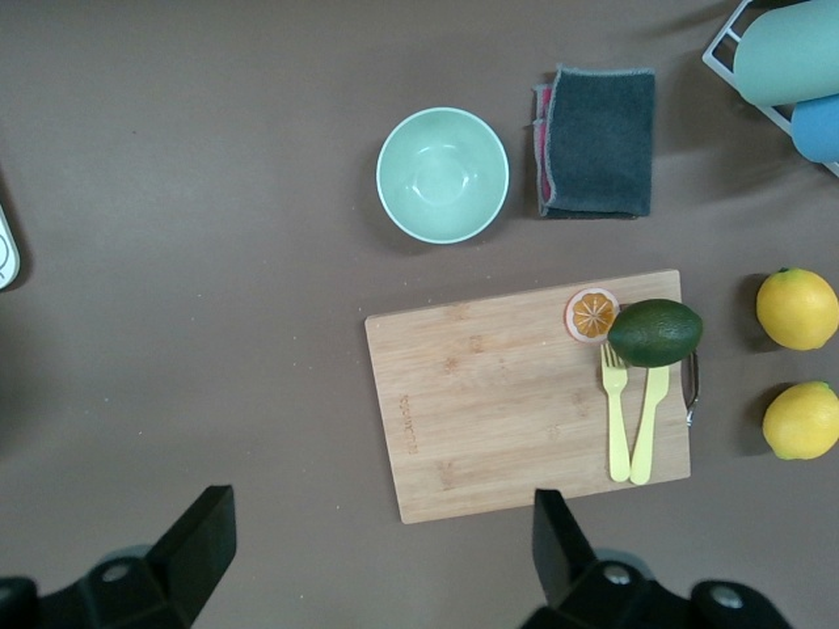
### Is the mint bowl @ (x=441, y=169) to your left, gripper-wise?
No.

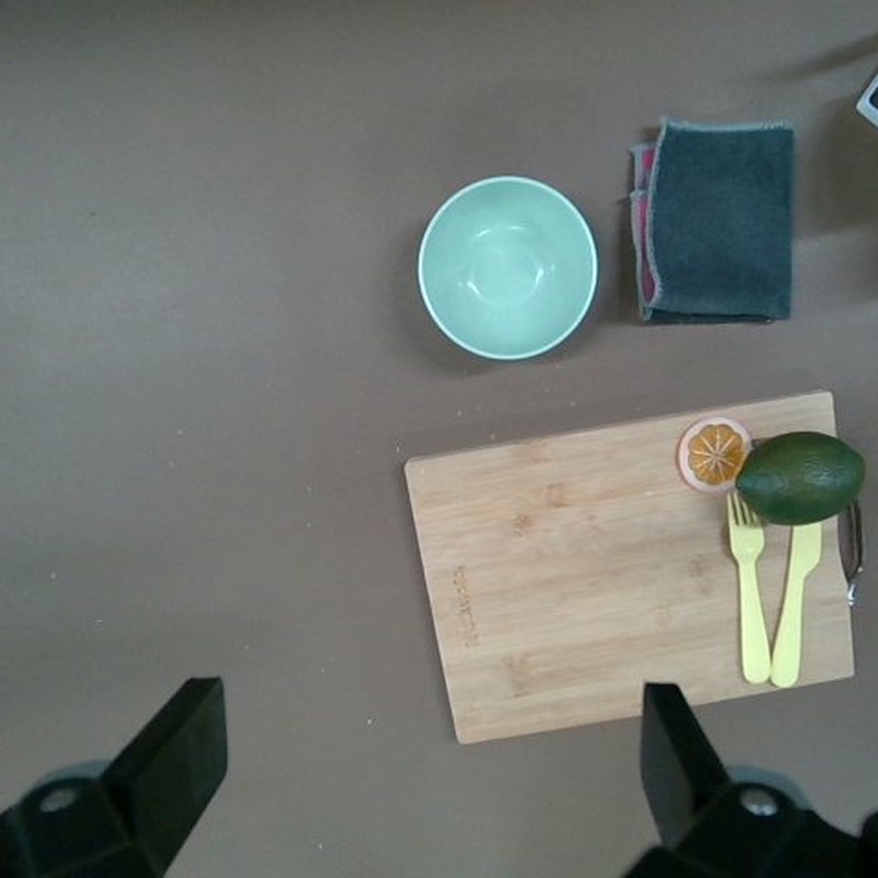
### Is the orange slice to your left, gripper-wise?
No.

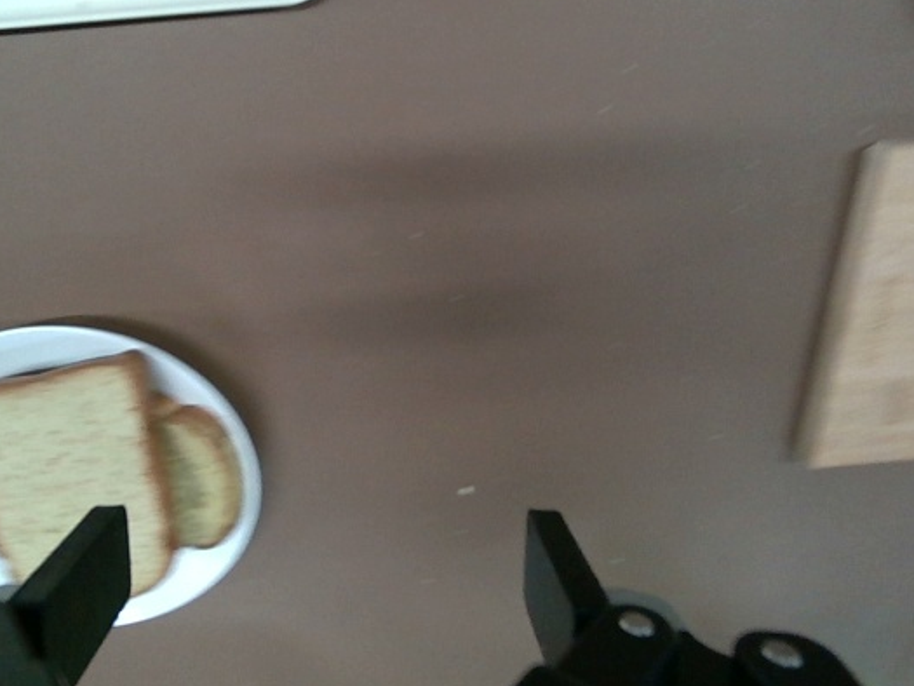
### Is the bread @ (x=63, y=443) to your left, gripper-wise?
Yes.

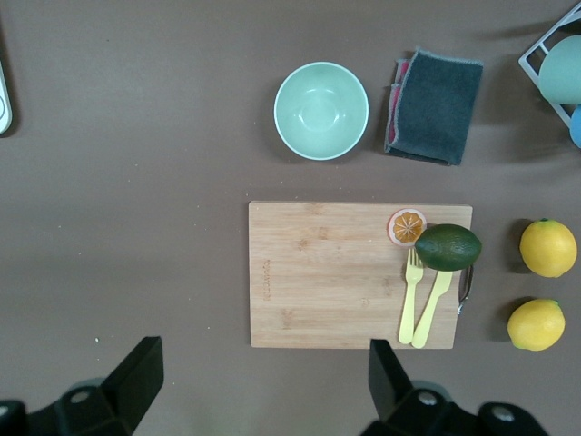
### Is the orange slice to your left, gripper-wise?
No.

